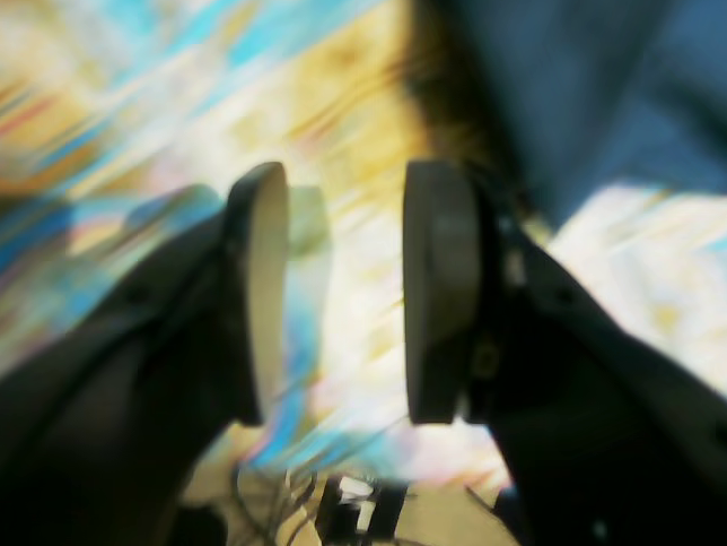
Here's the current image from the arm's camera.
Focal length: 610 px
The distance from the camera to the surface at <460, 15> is 6.3 inches.
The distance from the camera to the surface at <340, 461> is 7.0 inches.
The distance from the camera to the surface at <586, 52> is 6.6 inches.
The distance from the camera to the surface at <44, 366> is 2.8 inches.
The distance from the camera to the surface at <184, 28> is 5.6 inches.
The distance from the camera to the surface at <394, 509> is 40.2 inches.
